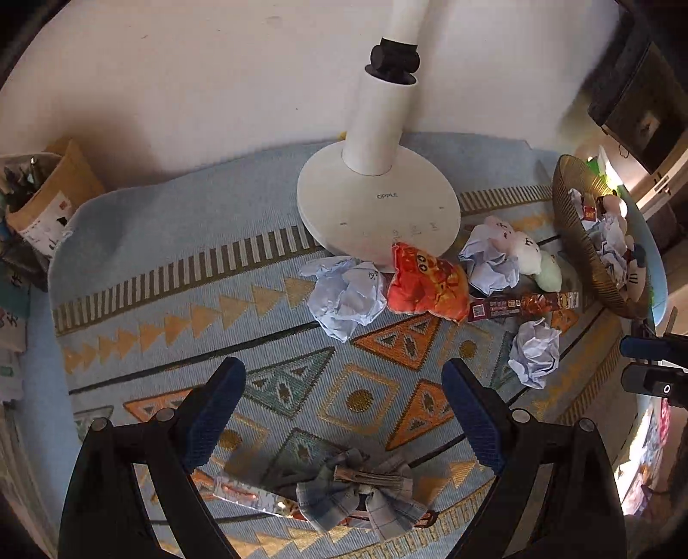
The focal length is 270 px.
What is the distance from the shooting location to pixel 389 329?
19.7 centimetres

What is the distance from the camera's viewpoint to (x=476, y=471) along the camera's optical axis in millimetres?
158

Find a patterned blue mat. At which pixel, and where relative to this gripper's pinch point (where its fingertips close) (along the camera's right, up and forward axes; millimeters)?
[172, 275], offset (-142, 44, 60)

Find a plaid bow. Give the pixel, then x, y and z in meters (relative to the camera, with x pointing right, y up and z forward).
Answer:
[359,490], at (0.012, -0.133, 0.135)

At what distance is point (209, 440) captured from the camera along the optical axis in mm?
68

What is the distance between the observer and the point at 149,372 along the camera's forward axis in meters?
0.159

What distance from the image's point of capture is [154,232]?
7.93 inches

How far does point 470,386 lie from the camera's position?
0.084 meters

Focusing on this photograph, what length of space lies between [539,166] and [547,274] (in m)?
0.264

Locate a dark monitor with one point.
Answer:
[637, 95]

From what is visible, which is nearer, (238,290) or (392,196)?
(238,290)

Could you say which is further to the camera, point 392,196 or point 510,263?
point 392,196

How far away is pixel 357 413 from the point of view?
171 millimetres

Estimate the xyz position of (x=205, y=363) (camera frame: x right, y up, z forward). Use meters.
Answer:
(-0.099, -0.056, 0.170)

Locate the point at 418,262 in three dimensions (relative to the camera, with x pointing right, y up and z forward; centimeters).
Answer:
(5.4, 1.7, 17.8)

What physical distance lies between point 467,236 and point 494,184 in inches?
4.50

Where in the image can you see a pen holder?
[47, 198]

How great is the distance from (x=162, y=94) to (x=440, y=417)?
0.352 meters

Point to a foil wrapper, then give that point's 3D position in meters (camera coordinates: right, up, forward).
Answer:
(245, 495), at (-0.062, -0.134, 0.123)

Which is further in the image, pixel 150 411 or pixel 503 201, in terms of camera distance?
pixel 503 201

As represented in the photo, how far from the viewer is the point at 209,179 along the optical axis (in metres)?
0.228

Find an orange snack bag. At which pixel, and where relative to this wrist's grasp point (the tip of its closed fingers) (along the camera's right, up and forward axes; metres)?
[426, 284], offset (0.058, 0.037, 0.044)

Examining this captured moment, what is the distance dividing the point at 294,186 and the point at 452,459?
27.6cm
